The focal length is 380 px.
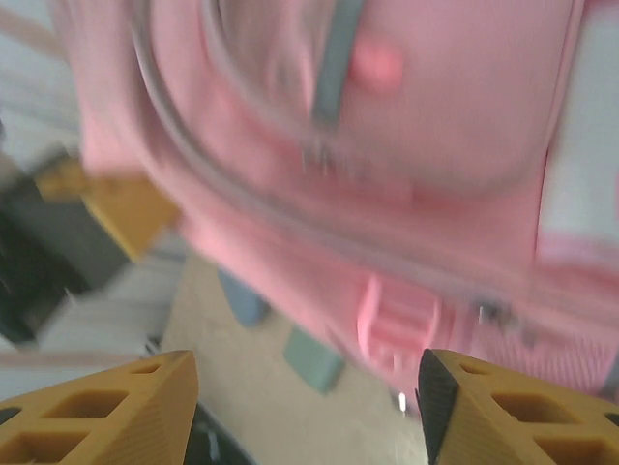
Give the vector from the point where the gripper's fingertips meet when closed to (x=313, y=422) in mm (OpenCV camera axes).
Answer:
(2, 185, 339)

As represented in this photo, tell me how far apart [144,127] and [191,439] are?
1.728ft

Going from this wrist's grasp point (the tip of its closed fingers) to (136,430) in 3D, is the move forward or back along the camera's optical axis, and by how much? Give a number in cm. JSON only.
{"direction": "back", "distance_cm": 3.0}

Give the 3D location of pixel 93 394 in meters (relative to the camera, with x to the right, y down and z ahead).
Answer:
(-0.042, 0.031, 0.071)

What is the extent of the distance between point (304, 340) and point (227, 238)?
12.33 inches

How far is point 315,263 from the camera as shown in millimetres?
162

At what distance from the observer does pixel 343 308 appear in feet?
0.527

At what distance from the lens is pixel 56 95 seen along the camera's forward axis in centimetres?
56.0

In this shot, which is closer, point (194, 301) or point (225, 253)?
point (225, 253)

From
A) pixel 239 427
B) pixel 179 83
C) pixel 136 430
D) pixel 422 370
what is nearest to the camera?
pixel 136 430

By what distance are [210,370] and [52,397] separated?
0.587m

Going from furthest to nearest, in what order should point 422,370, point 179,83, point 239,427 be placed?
point 239,427
point 179,83
point 422,370

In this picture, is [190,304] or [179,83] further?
[190,304]

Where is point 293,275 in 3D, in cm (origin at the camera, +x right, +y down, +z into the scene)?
(-0.8, 1.9, 16.3)

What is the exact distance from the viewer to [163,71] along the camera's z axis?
5.71 inches

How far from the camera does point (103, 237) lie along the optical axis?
6.27 inches

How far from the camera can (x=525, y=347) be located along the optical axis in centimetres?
15.7

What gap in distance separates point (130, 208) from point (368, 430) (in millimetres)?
332

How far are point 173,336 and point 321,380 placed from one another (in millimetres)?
421

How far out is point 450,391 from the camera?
0.249ft

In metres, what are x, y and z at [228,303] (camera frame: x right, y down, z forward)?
(-0.125, 0.109, 0.567)

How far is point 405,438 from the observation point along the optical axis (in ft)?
1.154

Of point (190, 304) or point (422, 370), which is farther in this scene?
point (190, 304)

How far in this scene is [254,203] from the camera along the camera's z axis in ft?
0.497

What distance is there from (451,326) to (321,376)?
0.283 meters

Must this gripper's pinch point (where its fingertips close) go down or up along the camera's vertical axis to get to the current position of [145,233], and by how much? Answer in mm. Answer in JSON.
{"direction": "up", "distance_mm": 35}

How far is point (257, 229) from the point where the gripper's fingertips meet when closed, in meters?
0.079
